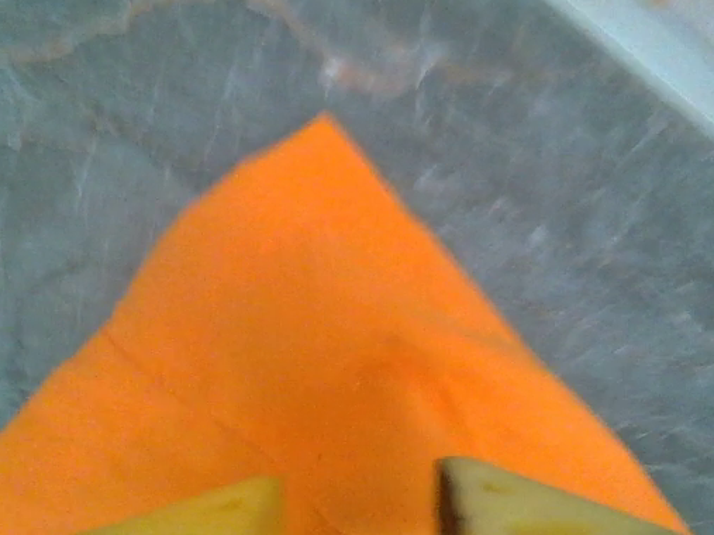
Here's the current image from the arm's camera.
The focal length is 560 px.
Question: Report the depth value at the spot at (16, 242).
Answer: about 12.8 cm

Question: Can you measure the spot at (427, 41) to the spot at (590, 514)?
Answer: about 12.6 cm

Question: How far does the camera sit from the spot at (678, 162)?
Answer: about 17.1 cm

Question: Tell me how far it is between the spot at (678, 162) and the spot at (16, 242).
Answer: about 18.6 cm

